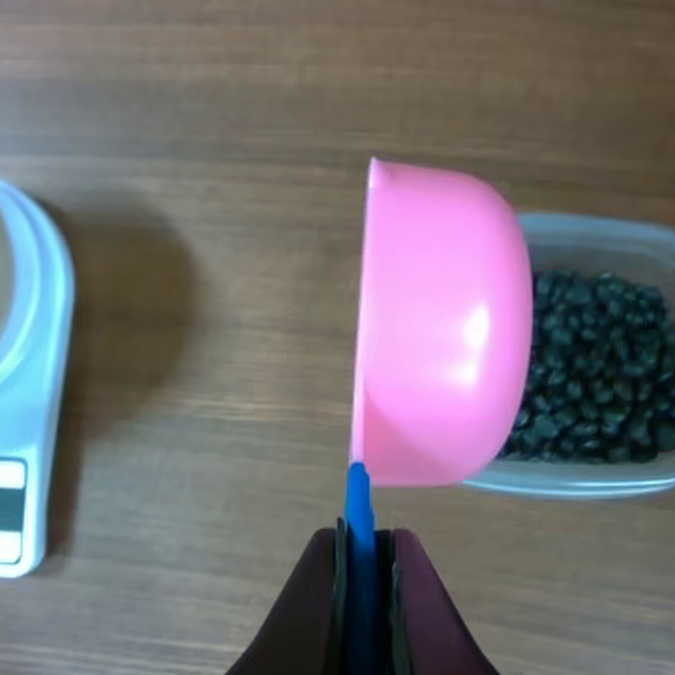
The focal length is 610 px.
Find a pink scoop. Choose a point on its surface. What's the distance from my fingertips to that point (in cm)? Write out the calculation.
Where the fingertips would meet: at (365, 559), depth: about 9.5 cm
Pink scoop: at (445, 269), depth: about 10.7 cm
Ahead = object depth - fingertip depth = 10.7 - 9.5 = 1.2 cm
Right of the fingertips: about 1.4 cm
Down from the fingertips: about -4.7 cm
Total distance = sqrt(ahead^2 + right^2 + down^2) = sqrt(1.2^2 + 1.4^2 + (-4.7)^2) = 5.0 cm
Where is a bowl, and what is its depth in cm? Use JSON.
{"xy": [649, 254], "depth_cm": 27.5}
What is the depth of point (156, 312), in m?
0.353
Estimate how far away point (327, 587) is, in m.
0.072
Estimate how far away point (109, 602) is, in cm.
32.5
